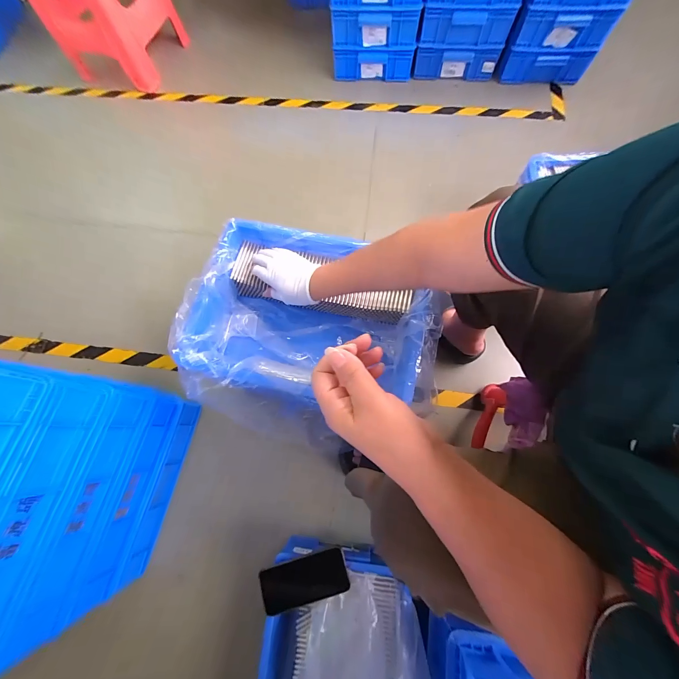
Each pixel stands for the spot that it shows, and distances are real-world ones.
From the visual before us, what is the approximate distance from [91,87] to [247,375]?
1441 mm

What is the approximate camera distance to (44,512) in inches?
16.81

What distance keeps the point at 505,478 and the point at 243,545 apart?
0.708m

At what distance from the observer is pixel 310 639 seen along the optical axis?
0.512 metres

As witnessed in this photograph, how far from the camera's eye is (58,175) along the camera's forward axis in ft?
2.491

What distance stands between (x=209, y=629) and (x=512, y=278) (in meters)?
0.824

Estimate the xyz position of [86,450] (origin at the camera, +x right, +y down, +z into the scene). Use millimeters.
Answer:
(-411, 181, 476)

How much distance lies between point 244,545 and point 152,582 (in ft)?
0.662

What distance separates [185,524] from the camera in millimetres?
768

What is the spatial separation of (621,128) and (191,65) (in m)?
2.042

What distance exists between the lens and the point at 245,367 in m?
0.484

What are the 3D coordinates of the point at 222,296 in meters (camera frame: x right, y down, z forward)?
(-0.233, -0.086, 0.585)

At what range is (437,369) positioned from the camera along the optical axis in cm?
78.3

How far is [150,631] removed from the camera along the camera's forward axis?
1.855 ft

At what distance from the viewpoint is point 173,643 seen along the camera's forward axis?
55.5 cm

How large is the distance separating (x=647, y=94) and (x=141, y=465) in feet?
8.112

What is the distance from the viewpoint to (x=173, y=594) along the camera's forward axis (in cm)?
63.4

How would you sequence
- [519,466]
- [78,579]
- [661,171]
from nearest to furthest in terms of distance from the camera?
[661,171]
[519,466]
[78,579]

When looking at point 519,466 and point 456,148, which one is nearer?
point 519,466

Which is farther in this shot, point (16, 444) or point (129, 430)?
point (129, 430)

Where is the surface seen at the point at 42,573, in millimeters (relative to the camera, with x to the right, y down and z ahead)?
(-451, 356, 445)

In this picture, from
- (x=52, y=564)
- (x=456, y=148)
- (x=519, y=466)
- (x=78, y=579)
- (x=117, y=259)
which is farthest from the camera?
(x=456, y=148)

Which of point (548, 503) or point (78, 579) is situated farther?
point (78, 579)
